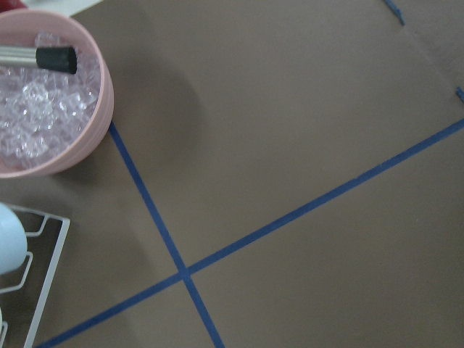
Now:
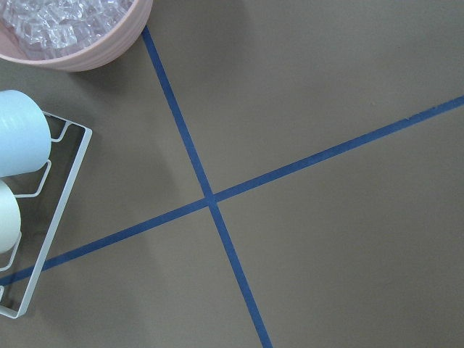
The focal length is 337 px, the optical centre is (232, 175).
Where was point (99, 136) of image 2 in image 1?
[76, 225]
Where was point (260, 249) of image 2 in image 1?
[235, 316]
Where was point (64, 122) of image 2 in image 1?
[42, 216]
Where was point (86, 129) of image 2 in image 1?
[64, 220]
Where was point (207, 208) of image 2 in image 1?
[182, 282]
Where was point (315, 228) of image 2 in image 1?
[284, 290]
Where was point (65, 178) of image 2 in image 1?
[47, 268]
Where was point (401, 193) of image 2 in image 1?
[359, 248]
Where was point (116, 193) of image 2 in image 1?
[95, 277]
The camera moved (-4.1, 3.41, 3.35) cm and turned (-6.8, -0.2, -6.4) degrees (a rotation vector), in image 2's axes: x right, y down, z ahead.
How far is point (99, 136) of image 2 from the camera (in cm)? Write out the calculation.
Same point in image 1: (76, 225)
Lens distortion: small
Without the rotation = (76, 225) rotated by (6.8, 0.2, 6.4) degrees = (76, 167)
Disparity in y = 167 - 136 = 31 px
Pixels from centre = 167 - 175 = -8 px
Depth = (focal length * move down - pixels from centre * move ahead) / disparity = (337 * 3.41 - (-8) * 3.35) / 31 = (1149.17 - (-26.8)) / 31 = 1175.97 / 31 = 37.9 cm
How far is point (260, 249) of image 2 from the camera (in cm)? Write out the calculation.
Same point in image 1: (235, 316)
Lens distortion: small
Without the rotation = (235, 316) rotated by (6.8, 0.2, 6.4) degrees = (223, 271)
Disparity in x = 223 - 260 = -37 px
Pixels from centre = 223 - 232 = -9 px
Depth = (focal length * move right - pixels from centre * move ahead) / disparity = (337 * (-4.1) - (-9) * 3.35) / (-37) = (-1381.7 - (-30.15)) / (-37) = -1351.55 / (-37) = 36.5 cm
